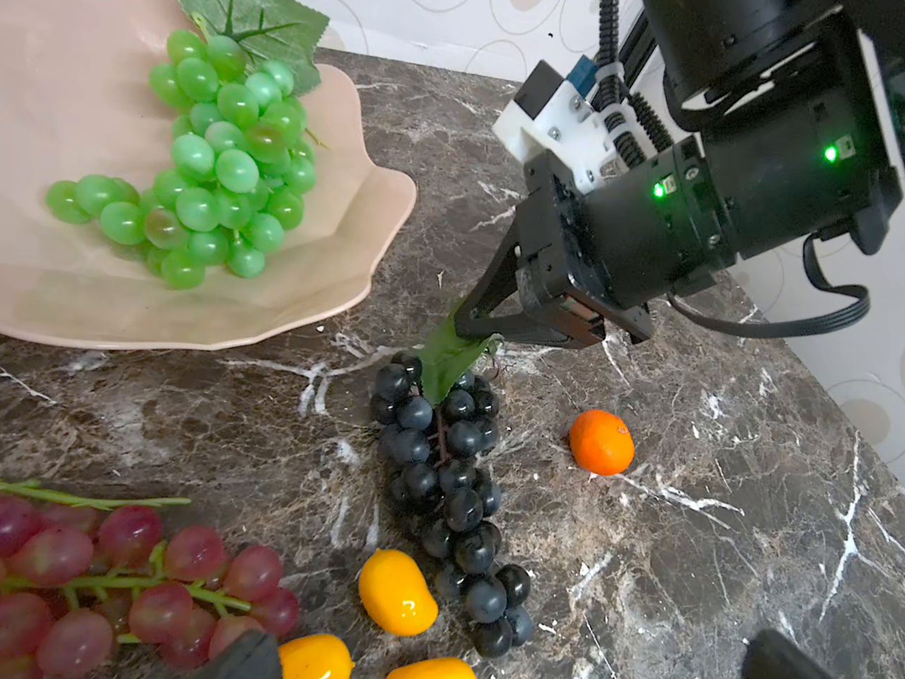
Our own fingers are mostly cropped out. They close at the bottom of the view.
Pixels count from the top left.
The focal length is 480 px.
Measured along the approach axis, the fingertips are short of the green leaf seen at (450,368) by 7.5 in.
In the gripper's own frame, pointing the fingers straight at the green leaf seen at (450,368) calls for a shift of 1.2 in to the left and 1.0 in down.
